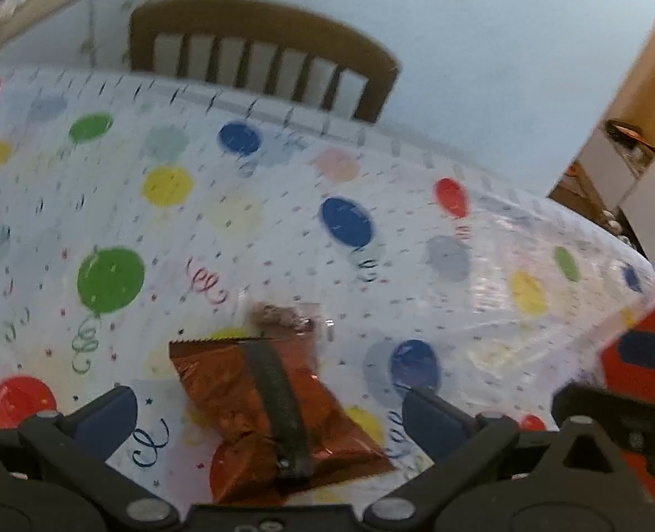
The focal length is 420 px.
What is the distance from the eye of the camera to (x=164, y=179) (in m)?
0.300

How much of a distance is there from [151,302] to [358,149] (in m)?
0.252

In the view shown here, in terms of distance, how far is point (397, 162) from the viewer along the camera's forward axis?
0.403 m

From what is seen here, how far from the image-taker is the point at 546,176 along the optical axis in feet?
3.872

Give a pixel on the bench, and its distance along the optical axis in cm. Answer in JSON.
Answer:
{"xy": [3, 227], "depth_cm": 22.8}

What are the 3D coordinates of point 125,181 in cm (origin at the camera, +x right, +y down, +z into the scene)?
(-15.3, -6.7, 28.7)

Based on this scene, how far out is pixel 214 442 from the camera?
19.3cm

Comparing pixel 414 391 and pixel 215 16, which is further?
pixel 215 16

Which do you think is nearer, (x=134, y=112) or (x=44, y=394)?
(x=44, y=394)

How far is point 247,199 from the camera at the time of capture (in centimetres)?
31.2

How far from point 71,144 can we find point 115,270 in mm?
150

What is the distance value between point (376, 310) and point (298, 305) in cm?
5.5

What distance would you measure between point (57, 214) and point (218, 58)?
0.516m

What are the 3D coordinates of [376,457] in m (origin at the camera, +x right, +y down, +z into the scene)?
(0.024, 0.087, 0.175)

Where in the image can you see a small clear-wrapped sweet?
(284, 317)

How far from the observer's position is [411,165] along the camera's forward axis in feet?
1.334

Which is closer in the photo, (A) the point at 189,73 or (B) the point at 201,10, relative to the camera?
(B) the point at 201,10

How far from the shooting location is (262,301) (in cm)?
25.8

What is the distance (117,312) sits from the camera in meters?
0.221

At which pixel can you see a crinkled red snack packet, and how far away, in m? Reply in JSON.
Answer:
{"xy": [276, 410], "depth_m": 0.165}
